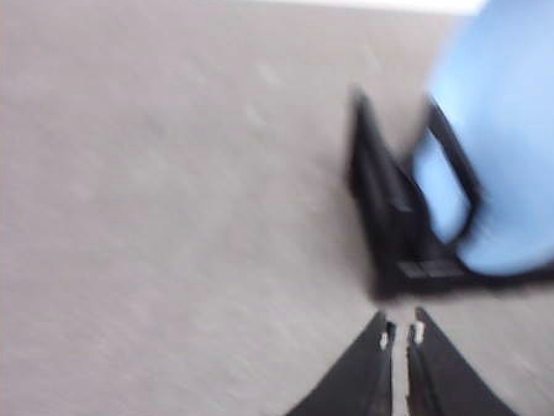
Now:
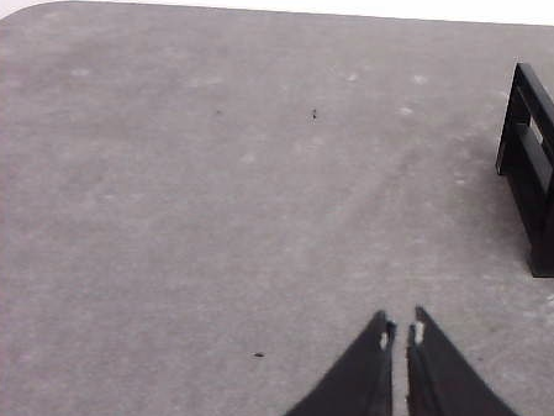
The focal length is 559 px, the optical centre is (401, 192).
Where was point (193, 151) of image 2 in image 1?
[18, 186]
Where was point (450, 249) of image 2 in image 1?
[302, 285]
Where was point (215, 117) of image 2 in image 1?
[40, 139]
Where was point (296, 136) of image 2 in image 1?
[137, 159]
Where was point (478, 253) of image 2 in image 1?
[328, 286]
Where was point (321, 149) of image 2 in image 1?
[166, 175]
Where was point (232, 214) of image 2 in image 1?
[72, 265]
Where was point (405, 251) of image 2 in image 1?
[258, 291]
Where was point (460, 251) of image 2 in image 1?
[312, 285]
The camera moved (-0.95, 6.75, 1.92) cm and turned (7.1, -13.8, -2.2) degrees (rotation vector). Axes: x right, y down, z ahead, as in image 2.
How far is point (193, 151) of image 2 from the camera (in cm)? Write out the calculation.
Same point in image 1: (18, 186)
Lens distortion: small
Without the rotation = (18, 186) rotated by (-7.1, 13.8, 2.2) degrees = (189, 242)
Shift in y = 242 - 151 = 91 px
Pixels from centre = 242 - 192 = 50 px
Depth = (focal length · move down - pixels from centre · move ahead) / shift = (559 · 6.75 - 50 · 1.92) / 91 = (3773.25 - 96) / 91 = 3677.25 / 91 = 40.4 cm
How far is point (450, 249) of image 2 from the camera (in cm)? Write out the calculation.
Same point in image 1: (302, 285)
Lens distortion: small
Without the rotation = (302, 285) rotated by (-7.1, 13.8, 2.2) degrees = (432, 355)
Shift in y = 355 - 249 = 106 px
Pixels from centre = 355 - 192 = 163 px
Depth = (focal length · move down - pixels from centre · move ahead) / shift = (559 · 6.75 - 163 · 1.92) / 106 = (3773.25 - 312.96) / 106 = 3460.29 / 106 = 32.6 cm
